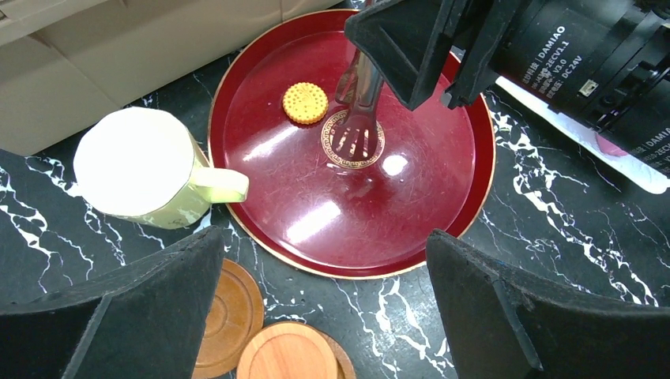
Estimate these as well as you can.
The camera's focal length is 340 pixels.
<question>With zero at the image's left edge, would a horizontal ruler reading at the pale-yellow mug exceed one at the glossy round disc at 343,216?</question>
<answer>no</answer>
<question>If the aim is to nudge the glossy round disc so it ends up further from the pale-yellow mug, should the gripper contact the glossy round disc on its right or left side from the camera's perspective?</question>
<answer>left</answer>
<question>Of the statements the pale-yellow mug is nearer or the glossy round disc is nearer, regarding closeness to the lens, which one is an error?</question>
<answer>the glossy round disc is nearer</answer>
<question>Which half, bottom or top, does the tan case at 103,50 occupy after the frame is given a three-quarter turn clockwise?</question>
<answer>bottom</answer>
